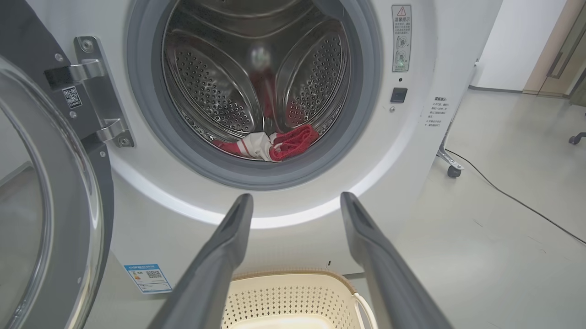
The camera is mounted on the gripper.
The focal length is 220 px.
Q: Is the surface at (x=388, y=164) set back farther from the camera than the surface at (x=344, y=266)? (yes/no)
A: No
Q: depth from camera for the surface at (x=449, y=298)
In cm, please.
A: 58.1 cm
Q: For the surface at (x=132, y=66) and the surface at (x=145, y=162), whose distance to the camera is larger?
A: The surface at (x=145, y=162)
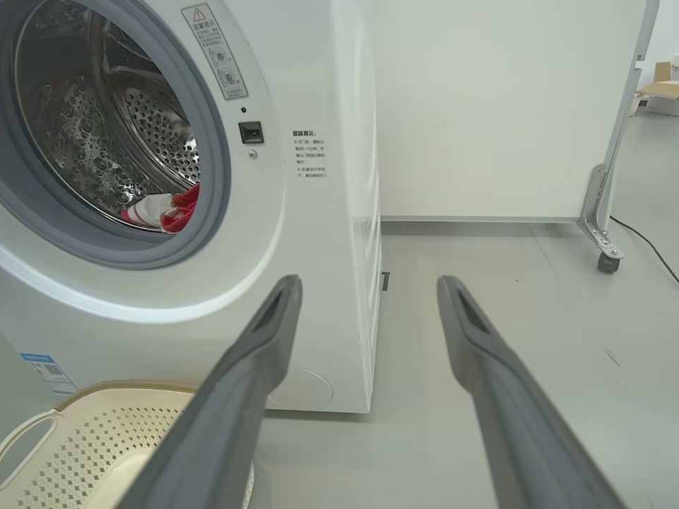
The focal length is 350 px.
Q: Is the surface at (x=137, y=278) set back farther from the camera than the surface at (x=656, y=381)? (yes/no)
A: No
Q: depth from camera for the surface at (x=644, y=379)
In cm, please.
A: 52.3 cm
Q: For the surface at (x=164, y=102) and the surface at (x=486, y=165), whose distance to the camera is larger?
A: The surface at (x=486, y=165)
